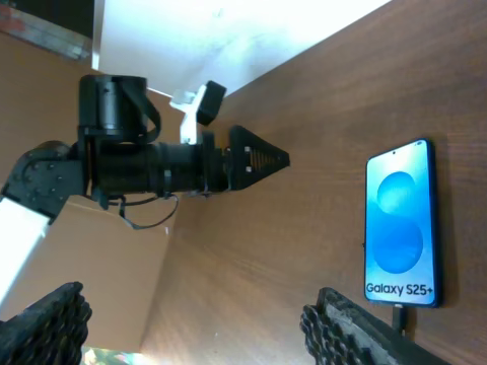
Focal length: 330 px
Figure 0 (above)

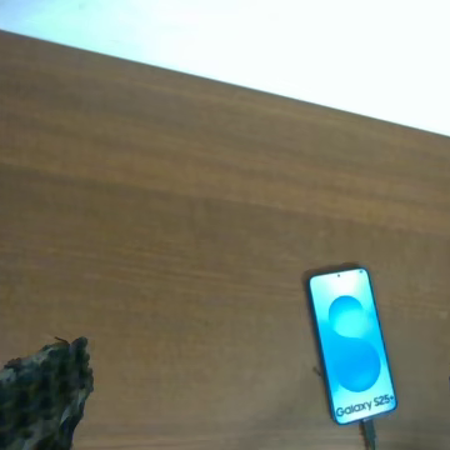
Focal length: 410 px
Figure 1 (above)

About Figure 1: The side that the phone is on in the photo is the right.
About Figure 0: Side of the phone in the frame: right.
